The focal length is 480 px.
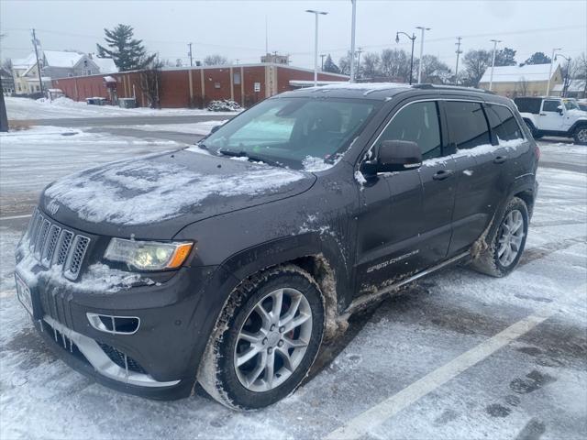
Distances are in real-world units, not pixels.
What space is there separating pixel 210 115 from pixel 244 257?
39087 mm

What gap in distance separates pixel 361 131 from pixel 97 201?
171 centimetres

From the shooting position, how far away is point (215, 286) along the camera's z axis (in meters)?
2.30

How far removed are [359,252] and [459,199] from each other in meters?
1.26

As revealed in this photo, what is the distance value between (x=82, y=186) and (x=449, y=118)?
281cm

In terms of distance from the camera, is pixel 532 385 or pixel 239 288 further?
pixel 532 385

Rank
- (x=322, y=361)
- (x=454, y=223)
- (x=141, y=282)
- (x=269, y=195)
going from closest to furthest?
(x=141, y=282), (x=269, y=195), (x=322, y=361), (x=454, y=223)

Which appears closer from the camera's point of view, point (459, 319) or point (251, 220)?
point (251, 220)

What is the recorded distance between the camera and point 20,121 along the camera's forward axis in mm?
28078

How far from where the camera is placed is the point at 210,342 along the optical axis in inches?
93.6

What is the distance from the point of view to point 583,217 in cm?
754

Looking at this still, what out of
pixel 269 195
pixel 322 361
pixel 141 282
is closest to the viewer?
pixel 141 282

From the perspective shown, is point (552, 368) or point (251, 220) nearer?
point (251, 220)

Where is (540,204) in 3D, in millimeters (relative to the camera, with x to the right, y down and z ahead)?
(4303, -263, 8422)

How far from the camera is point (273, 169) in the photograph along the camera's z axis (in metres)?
3.07

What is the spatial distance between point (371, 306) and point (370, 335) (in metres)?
0.31

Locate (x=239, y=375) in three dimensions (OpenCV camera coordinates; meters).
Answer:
(-0.28, 0.82, 2.55)

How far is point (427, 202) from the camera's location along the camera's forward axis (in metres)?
3.53

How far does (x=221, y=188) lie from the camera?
263 cm

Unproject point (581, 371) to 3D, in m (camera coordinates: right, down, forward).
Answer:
(1.92, 1.01, 3.23)

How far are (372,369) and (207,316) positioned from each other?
1.34 metres

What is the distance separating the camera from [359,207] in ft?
9.84

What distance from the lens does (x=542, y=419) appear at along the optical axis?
2.70 meters
